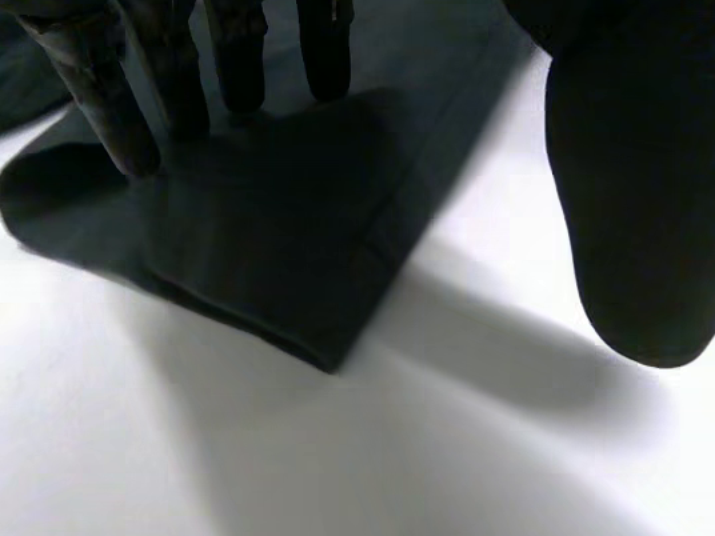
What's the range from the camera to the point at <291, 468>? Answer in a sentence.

It's roughly 0.214 m from the lens.

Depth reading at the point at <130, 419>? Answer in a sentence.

It's about 0.235 m away.

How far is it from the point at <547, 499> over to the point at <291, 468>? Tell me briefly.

Around 0.101 m, point to point.

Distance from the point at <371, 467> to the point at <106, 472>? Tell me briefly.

Approximately 0.116 m.

